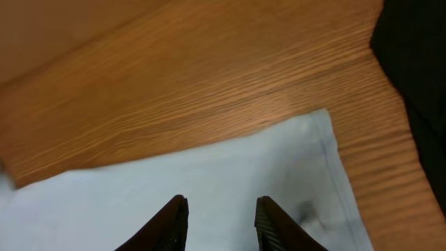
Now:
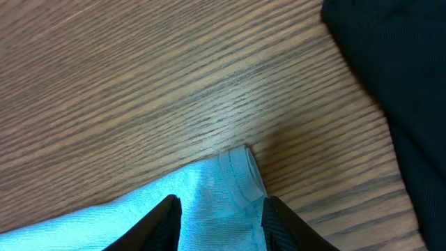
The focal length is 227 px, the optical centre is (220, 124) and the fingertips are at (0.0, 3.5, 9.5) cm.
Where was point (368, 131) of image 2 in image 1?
[392, 106]
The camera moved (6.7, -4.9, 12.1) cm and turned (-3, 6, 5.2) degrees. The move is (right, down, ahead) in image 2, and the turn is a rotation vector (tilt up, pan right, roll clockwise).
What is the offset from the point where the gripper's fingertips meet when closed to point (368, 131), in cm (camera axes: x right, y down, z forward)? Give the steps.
In image 1: (392, 106)
Lens distortion: small
Without the rotation = (392, 106) rotated by (3, -6, -5.2) degrees = (356, 82)
Parallax in y = 82 - 131 = -49 px
Pixels from centre = 82 - 124 = -42 px
Depth = (focal length * move down - pixels from centre * move ahead) / parallax = (227 * (-4.9) - (-42) * 12.1) / (-49) = (-1112.3 - (-508.2)) / (-49) = -604.1 / (-49) = 12.3 cm
Right of the camera = (x - centre x) * depth / focal length = (368 - 220) * 12.3 / 227 = 8.0 cm
Down from the camera = (y - centre y) * depth / focal length = (131 - 124) * 12.3 / 227 = 0.4 cm
From the fingertips = (right, down, depth) - fingertips = (8.0, 0.4, 12.3) - (0.0, 3.5, 9.5) = (8.0, -3.1, 2.8) cm
Between the fingers? no
